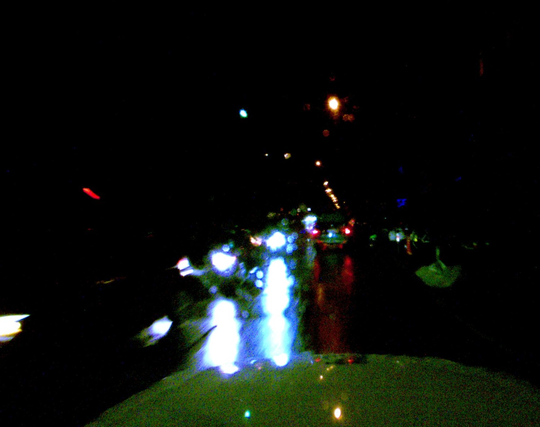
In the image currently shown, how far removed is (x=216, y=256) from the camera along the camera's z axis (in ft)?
26.3

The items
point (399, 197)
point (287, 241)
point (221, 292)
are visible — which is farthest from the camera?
point (399, 197)

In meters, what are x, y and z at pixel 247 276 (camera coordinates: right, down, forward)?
(-0.53, 1.52, 8.91)

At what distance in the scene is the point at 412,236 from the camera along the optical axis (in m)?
13.8

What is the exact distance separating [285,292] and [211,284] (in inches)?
68.1

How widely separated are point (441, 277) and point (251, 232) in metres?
4.85

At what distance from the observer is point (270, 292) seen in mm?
6959

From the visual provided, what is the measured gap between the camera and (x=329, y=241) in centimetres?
1636

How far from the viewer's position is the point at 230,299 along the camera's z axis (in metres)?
6.64

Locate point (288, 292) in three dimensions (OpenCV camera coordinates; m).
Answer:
(0.38, 1.56, 7.11)

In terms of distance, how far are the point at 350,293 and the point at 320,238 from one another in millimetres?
9717

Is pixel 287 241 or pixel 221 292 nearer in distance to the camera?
pixel 221 292

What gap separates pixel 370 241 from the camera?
16132mm

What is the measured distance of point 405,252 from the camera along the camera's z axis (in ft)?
40.6

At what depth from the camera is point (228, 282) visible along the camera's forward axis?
26.6ft

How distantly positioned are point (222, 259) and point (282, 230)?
270 inches

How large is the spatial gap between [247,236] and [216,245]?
1210 mm

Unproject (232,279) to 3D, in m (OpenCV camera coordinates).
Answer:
(-0.85, 1.50, 8.47)

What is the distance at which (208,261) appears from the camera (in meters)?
7.98

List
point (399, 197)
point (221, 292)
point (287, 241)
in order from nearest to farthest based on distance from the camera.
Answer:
point (221, 292) → point (287, 241) → point (399, 197)

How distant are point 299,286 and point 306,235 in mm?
9320
